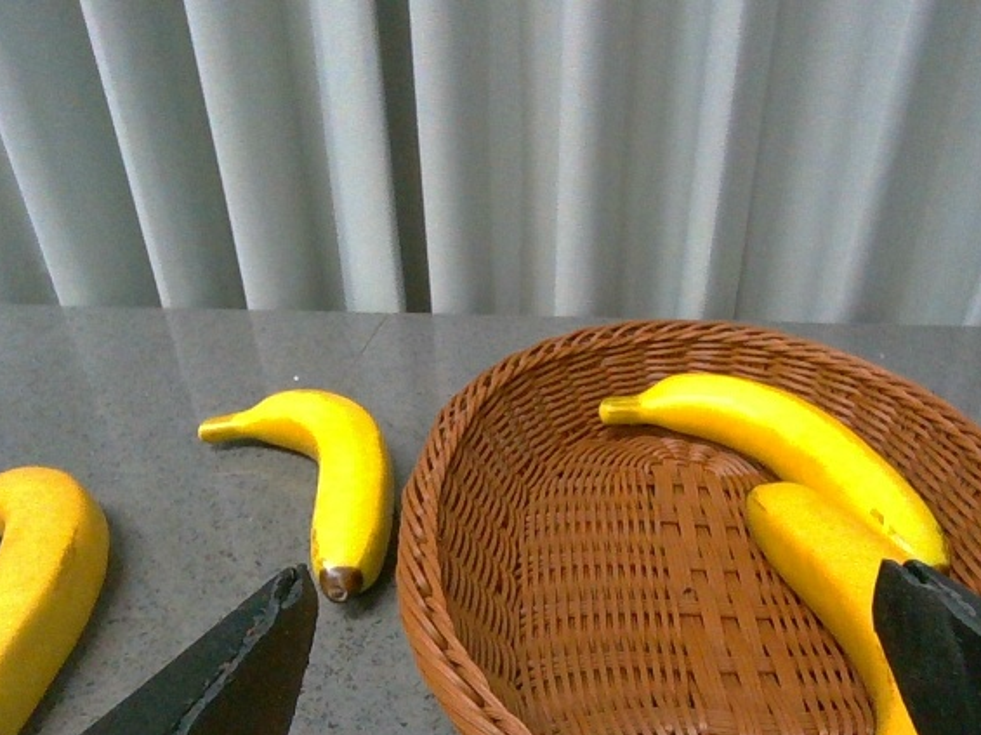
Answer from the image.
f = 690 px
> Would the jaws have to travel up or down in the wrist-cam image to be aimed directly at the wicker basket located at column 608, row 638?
Down
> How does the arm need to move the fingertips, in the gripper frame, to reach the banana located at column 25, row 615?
Left by 199 mm, down by 126 mm, forward by 115 mm
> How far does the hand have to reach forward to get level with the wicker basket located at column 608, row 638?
About 125 mm
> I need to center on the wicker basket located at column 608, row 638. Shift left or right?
Right
